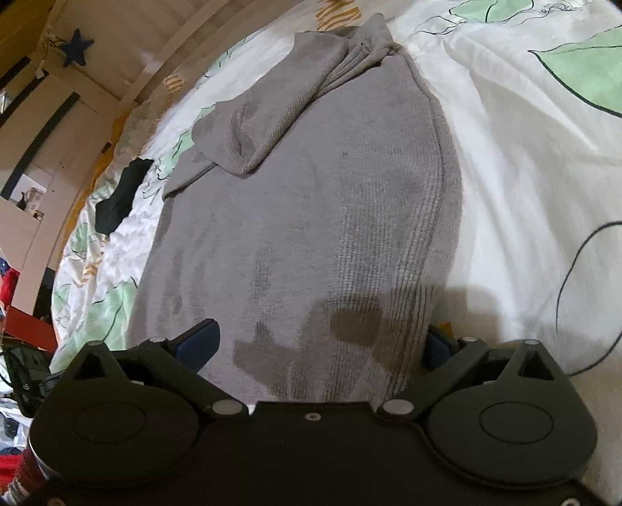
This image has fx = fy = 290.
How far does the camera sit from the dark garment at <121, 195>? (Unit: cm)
About 68.9 cm
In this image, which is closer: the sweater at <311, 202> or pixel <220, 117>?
The sweater at <311, 202>
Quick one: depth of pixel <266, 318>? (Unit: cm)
About 20.1 cm
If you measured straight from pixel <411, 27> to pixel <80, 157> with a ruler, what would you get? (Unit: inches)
About 59.8 in
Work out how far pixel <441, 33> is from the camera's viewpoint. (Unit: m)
About 0.214 m
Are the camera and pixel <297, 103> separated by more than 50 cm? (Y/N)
N
